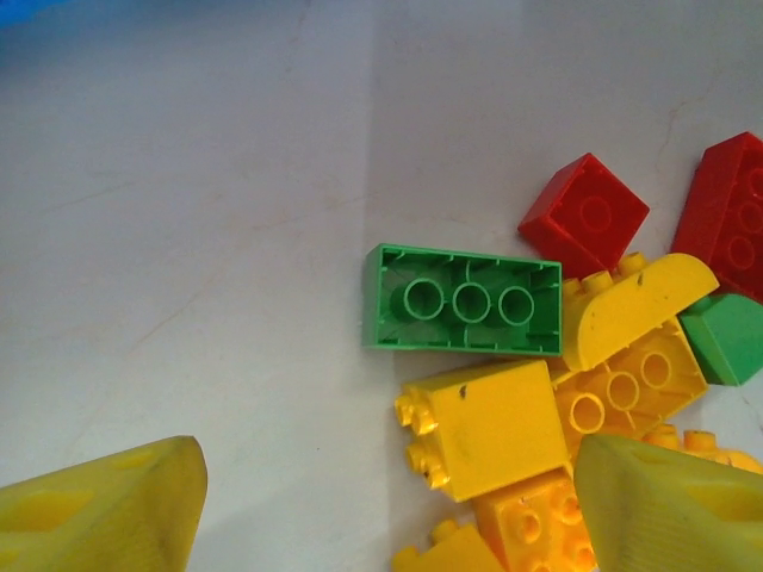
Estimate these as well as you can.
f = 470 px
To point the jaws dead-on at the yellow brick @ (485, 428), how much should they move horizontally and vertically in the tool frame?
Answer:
2.8 centimetres to the right; 2.4 centimetres down.
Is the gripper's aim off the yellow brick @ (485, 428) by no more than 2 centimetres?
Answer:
Nope.
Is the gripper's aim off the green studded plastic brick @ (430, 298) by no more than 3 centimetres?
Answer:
Yep.
